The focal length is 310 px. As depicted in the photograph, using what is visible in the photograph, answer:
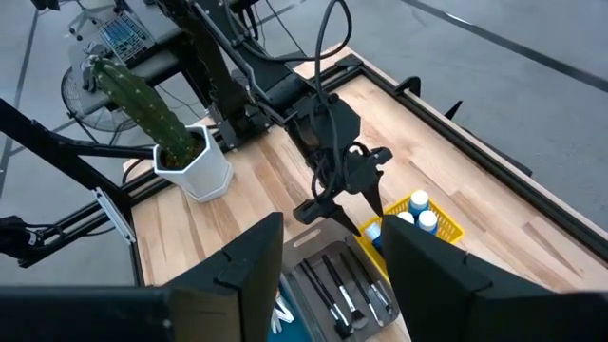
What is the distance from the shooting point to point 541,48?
1.966m

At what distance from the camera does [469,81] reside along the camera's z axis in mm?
1958

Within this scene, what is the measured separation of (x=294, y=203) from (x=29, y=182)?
107.60 inches

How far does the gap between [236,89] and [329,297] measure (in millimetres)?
497

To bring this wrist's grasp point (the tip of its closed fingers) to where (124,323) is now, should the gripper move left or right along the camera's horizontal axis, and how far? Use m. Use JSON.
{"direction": "left", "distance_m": 0.031}

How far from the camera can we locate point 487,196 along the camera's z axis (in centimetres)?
58.8

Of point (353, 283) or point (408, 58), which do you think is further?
point (408, 58)

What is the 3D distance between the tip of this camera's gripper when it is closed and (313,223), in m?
0.502

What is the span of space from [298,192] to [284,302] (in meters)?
0.238

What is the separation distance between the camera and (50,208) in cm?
217.1

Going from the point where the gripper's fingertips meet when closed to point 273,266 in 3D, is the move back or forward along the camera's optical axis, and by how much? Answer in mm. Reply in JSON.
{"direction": "back", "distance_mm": 21}

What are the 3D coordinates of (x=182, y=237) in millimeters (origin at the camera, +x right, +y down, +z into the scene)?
(-276, 148, 702)

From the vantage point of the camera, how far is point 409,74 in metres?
2.121

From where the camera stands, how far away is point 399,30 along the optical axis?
2.457 metres

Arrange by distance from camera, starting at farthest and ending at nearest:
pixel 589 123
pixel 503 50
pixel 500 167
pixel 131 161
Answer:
pixel 503 50
pixel 589 123
pixel 131 161
pixel 500 167

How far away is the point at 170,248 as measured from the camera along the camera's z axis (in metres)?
0.693

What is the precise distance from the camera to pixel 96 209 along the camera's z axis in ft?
2.638

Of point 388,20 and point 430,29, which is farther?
point 388,20

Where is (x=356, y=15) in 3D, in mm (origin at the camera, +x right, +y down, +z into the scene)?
(469, -1397, 2728)

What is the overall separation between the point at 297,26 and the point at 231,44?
267.6 centimetres

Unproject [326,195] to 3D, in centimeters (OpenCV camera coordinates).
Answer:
(3.3, 3.3, 45.3)

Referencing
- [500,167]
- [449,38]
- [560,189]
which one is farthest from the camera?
[449,38]

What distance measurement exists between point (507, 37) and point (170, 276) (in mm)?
2504

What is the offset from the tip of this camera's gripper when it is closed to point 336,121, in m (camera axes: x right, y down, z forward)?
(0.030, -0.083, 0.275)

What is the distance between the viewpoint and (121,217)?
0.730 m

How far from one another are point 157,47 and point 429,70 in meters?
1.729
